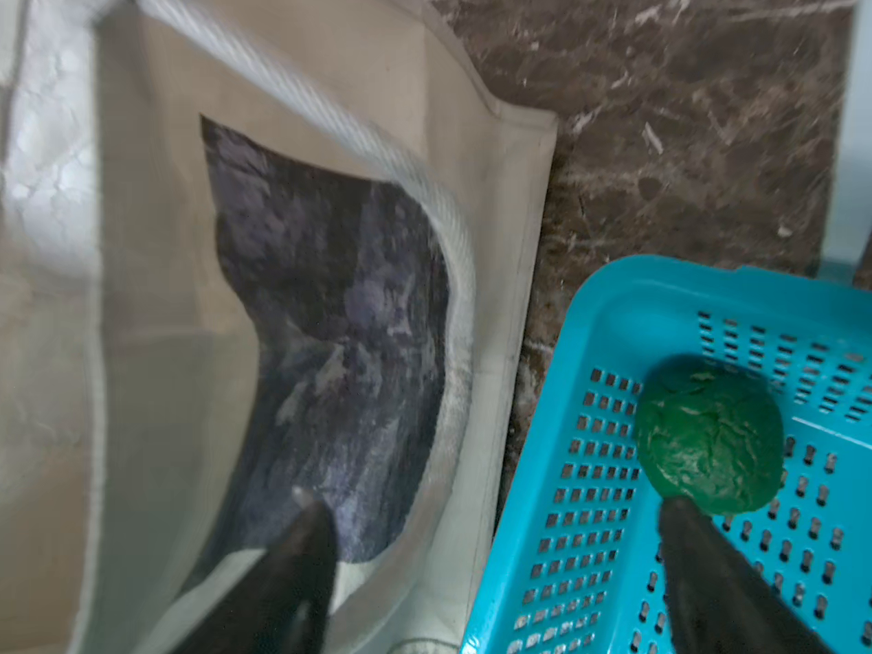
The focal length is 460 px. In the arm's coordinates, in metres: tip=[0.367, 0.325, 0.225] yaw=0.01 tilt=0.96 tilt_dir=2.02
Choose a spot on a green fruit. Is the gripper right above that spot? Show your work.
Green fruit: at (708, 425)
Where the gripper would land: (660, 479)
Offset right in the picture ≈ 0.025 m
Offset up in the picture ≈ 0.022 m
Picture right, in the arm's axes = (cos(yaw), sin(yaw)) = (cos(0.01), sin(0.01)) = (1.000, 0.010)
Picture up, in the arm's axes = (-sin(yaw), cos(yaw)) = (-0.010, 1.000)
Move = offset right × picture right + offset up × picture up = 0.025 × (1.000, 0.010) + 0.022 × (-0.010, 1.000) = (0.025, 0.022) m
Target = tip + move = (0.367, 0.325) + (0.025, 0.022) = (0.392, 0.347) m
Length of the move = √(0.025² + 0.022²) = 0.033 m
Lined up (within 0.02 m)? 0.033 ≥ 0.02, so no
